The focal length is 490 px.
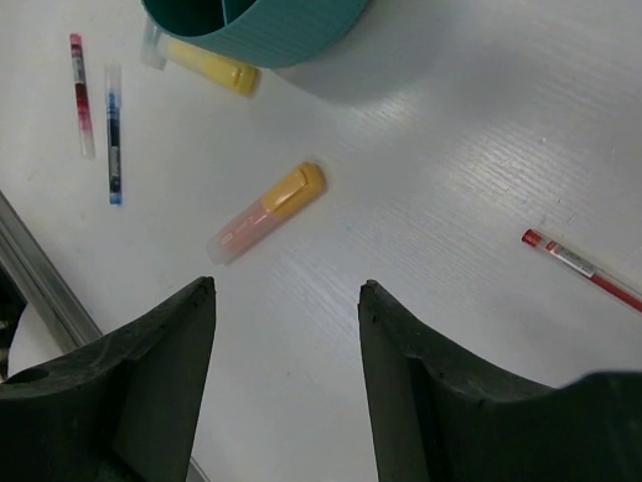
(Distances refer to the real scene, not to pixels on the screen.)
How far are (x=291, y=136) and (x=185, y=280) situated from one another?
0.165 meters

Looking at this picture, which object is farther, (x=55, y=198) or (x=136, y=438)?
(x=55, y=198)

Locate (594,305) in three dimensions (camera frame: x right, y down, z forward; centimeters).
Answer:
(13.8, 3.2, 24.9)

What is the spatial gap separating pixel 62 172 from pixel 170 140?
0.196 metres

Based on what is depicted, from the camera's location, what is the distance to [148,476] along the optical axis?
3.48 inches

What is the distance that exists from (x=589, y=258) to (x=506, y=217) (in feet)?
0.150

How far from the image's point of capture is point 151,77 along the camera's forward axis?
44.8 cm

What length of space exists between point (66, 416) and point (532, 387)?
6.3 centimetres

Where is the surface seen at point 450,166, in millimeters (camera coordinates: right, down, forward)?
(76, -44, 289)

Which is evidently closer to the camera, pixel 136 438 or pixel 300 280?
pixel 136 438

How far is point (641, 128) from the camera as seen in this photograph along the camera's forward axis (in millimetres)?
235

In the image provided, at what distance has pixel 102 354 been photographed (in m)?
0.087

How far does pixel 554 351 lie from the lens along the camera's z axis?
26.0cm

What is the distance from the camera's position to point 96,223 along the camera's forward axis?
50.7cm

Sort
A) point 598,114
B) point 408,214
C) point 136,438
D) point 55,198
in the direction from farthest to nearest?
1. point 55,198
2. point 408,214
3. point 598,114
4. point 136,438

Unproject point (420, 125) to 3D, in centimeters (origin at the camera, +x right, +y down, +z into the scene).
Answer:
(6.1, -7.1, 29.9)

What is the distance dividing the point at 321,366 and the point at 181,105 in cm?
25.4

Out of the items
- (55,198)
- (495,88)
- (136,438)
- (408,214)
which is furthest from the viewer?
(55,198)

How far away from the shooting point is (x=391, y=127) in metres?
0.310

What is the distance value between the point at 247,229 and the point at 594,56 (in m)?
0.245

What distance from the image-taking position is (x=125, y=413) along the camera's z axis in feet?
0.253

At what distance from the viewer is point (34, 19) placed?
1.897 ft
